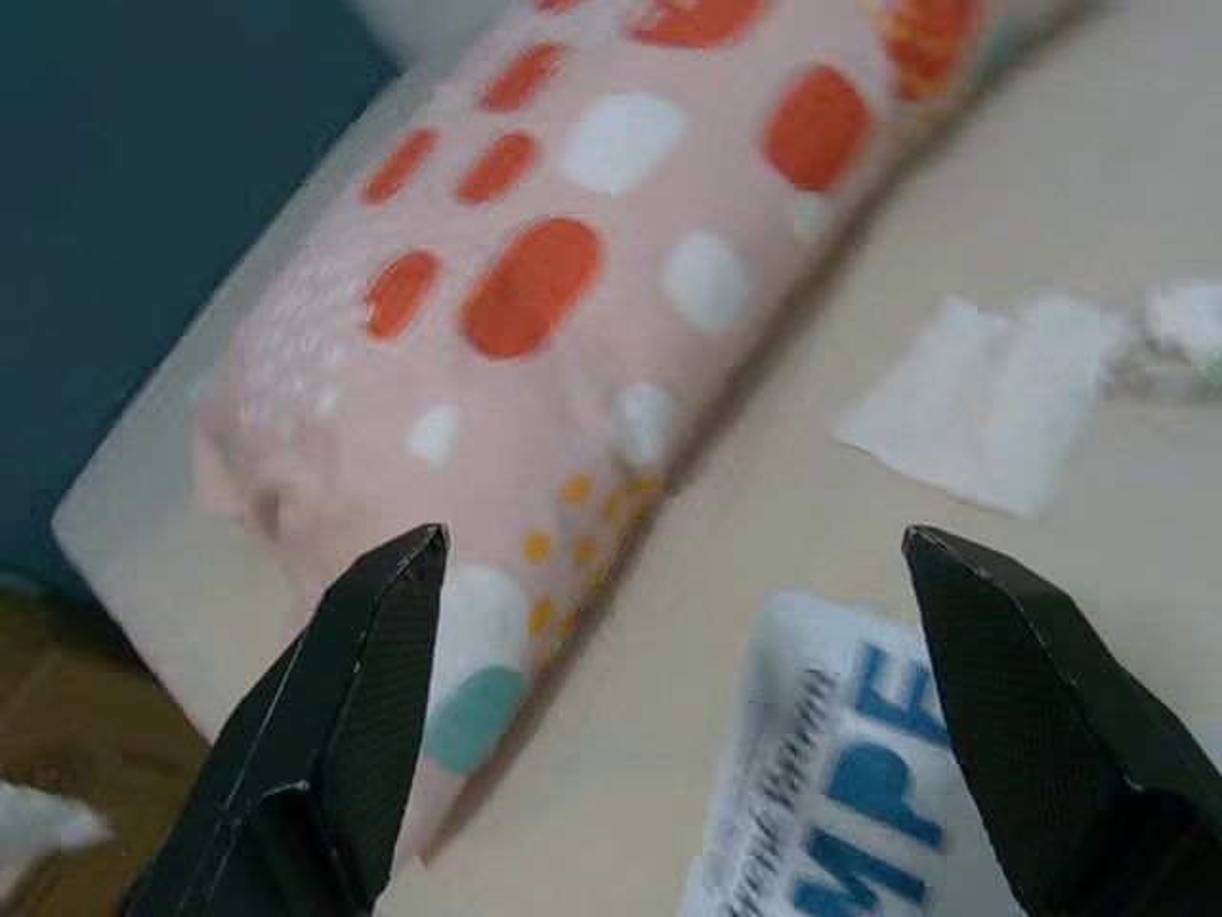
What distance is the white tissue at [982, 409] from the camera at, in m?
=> 0.329 m from the camera.
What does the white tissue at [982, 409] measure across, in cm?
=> My estimate is 8.2 cm.
